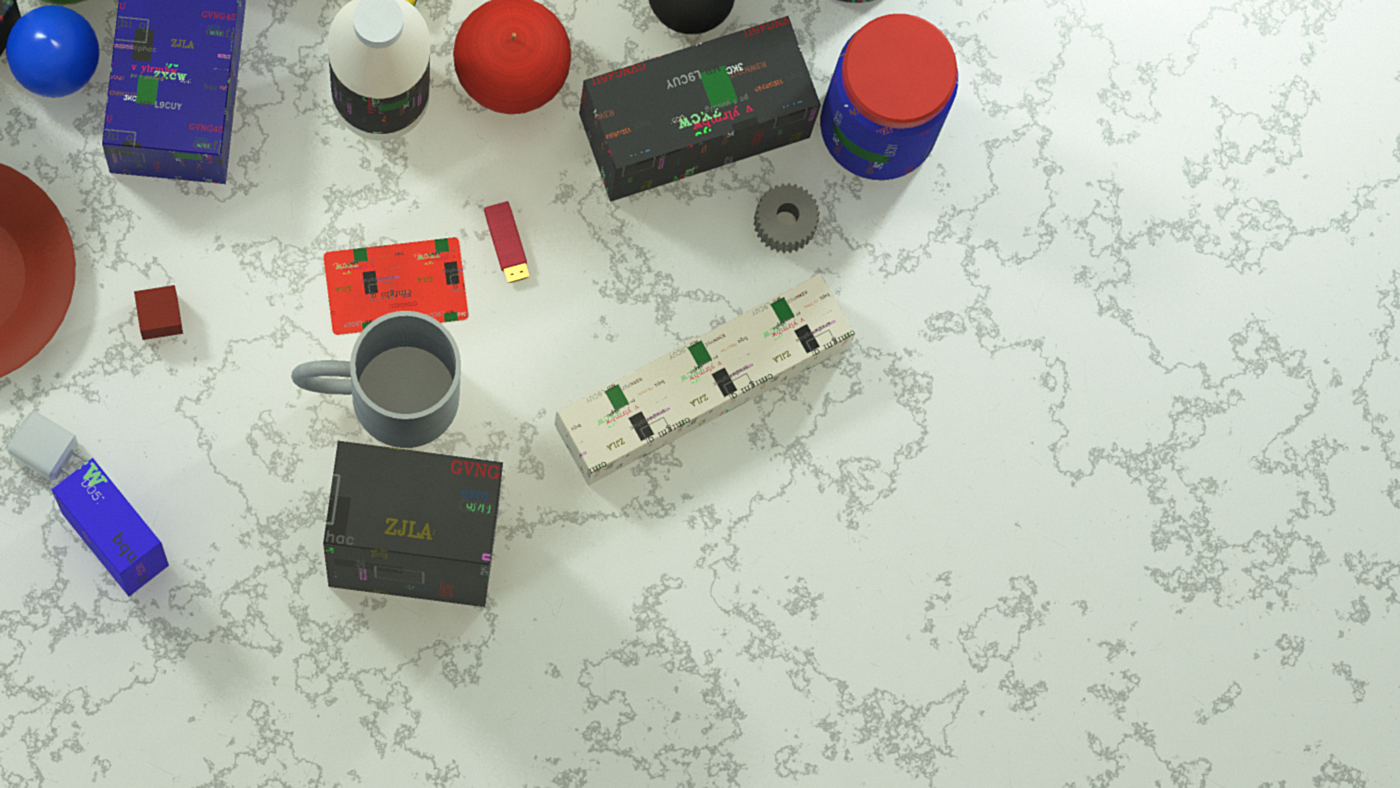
The plug near (506, 241) from the card near (395, 283), distance? roughly 0.07 metres
What's the camera's distance to the box near (411, 523)? Roughly 2.48 metres.
Less than 2 metres between the lens and the card near (395, 283)? Write 1 for yes and 0 for no. 0
From where this photo was taken, how far away is the jar near (889, 96)? It's 2.58 metres away.
depth from camera for the spot at pixel (863, 56) It's 2.58 metres away.
What's the depth to the plug near (506, 241)? Roughly 2.67 metres from the viewpoint.
What's the range from the camera to the spot at pixel (133, 94)? Somewhere near 2.61 metres.
Work out how far the spot at pixel (572, 739) is from the spot at pixel (133, 94). 0.48 metres
